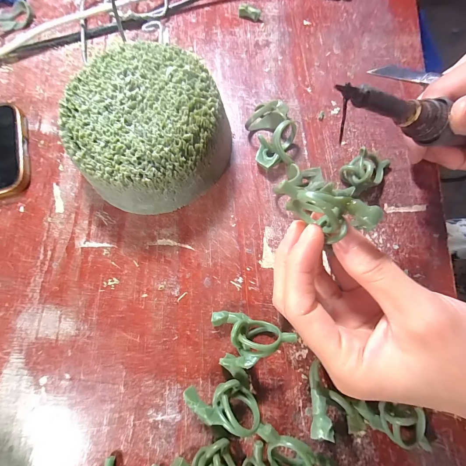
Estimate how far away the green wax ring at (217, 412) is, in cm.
14.9
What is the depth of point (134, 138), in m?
0.15
